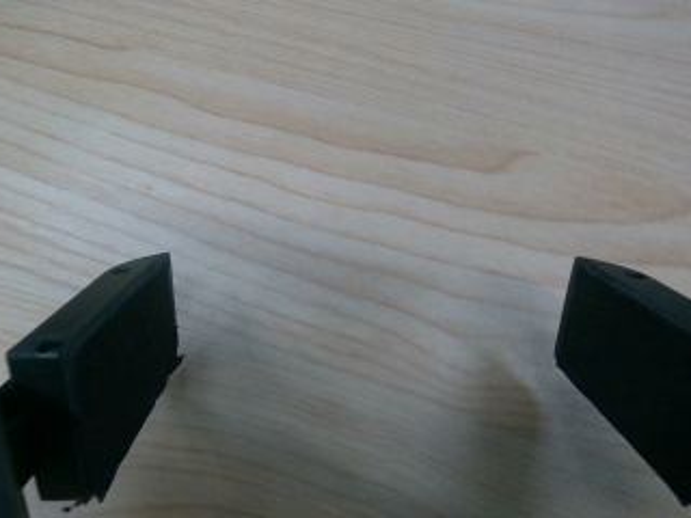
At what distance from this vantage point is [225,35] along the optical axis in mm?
161

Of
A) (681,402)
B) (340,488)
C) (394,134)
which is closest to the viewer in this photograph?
(681,402)

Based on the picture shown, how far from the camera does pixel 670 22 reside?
191mm

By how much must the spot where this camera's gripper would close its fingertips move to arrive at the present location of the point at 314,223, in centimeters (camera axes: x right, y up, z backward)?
(-1.1, 1.6, -1.2)

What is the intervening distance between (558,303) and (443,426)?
45mm

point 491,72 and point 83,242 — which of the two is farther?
point 491,72

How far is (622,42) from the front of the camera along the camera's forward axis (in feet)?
0.594

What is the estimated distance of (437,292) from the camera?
118mm

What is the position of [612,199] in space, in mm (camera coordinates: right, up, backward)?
(77, 17, -140)

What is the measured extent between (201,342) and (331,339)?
0.030 meters

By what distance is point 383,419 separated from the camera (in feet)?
0.331

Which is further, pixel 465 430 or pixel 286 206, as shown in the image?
pixel 286 206

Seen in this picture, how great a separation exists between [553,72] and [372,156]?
0.080 metres

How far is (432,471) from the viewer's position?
0.097m

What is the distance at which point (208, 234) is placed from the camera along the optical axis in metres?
0.119

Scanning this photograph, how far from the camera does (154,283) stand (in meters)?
0.080

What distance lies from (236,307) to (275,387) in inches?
0.84

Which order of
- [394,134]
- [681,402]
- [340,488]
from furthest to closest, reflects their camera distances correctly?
1. [394,134]
2. [340,488]
3. [681,402]

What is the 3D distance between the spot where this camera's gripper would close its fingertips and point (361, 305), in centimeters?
0.5

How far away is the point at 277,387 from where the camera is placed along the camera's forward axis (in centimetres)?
10.2

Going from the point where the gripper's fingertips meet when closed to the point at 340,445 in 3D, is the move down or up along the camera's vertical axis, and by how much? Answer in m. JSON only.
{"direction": "down", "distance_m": 0.032}

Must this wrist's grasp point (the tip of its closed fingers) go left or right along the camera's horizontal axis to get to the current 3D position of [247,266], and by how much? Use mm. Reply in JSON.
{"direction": "left", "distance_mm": 27}

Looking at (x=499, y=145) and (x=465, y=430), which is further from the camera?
(x=499, y=145)

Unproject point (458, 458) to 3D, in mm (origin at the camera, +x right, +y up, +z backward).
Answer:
(23, -42, -99)

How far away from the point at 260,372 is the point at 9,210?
7.9cm

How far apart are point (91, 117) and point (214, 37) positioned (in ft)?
0.171

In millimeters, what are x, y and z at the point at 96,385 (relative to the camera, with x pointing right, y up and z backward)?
(-34, -17, -62)
